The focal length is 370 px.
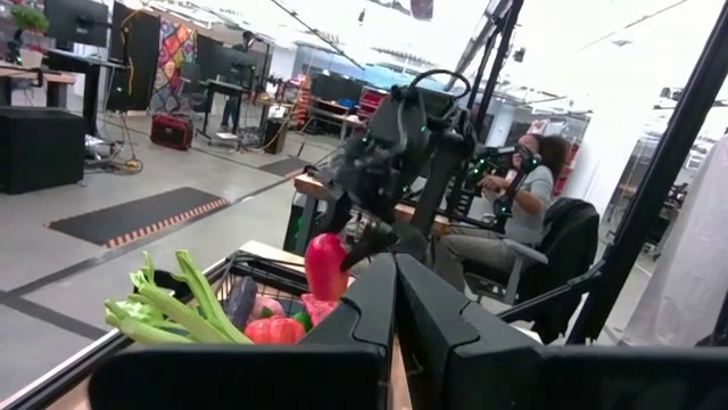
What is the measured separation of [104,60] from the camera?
11.382 feet

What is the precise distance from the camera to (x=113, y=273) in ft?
6.846

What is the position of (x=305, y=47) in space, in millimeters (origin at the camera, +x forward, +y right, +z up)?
(5419, -899, 2371)

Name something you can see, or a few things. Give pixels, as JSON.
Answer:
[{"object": "person", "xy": [518, 195]}]

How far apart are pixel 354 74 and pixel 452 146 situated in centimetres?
531.8

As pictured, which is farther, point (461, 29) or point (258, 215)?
point (461, 29)

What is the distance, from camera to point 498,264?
6.868ft

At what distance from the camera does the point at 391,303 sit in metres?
0.074

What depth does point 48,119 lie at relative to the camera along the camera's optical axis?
107.39 inches

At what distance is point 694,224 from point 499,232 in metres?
1.667

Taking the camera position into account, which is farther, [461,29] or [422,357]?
[461,29]

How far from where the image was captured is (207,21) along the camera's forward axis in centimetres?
517.0

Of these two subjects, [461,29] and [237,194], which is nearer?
[237,194]

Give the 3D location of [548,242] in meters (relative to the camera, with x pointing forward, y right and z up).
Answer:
(2.073, 1.032, -0.192)

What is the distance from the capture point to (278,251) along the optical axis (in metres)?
0.946

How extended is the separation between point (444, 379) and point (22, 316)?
7.385 feet

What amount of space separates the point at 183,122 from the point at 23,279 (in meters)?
3.468

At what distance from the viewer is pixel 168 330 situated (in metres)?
0.371
